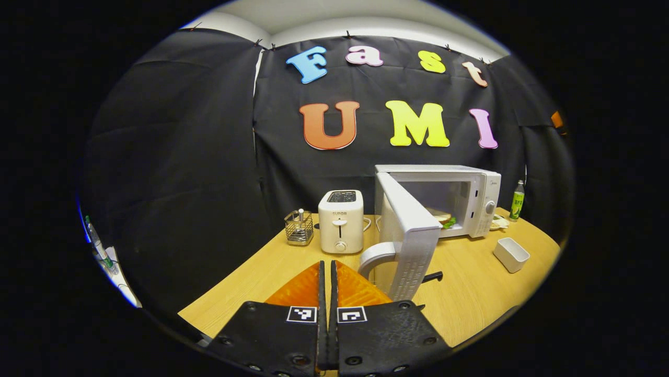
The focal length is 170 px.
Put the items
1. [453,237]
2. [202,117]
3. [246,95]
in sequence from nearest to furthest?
[453,237], [202,117], [246,95]

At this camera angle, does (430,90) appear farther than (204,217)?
Yes

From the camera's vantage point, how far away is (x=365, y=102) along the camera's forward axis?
2.385 ft

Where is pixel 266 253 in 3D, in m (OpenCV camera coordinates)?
(-0.193, 0.204, 0.431)

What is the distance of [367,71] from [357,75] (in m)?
0.062

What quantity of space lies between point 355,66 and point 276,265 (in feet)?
3.553

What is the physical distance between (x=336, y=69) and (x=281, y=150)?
1.967 feet

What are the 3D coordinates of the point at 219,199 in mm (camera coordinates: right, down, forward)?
(-502, 39, 620)

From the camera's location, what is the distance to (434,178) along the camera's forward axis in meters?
0.376

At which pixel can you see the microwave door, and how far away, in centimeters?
(411,238), 10.6 centimeters

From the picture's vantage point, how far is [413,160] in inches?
29.85

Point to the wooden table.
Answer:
[470, 294]

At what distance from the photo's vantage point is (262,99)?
733 mm

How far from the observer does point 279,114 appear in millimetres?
755

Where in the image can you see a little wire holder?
(299, 228)

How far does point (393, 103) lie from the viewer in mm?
710

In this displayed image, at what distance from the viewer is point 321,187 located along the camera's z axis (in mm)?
819

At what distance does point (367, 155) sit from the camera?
77.8 centimetres

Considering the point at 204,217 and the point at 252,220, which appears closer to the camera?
the point at 204,217

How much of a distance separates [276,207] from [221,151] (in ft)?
1.457

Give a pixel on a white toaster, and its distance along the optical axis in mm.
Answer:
(340, 221), 409 mm
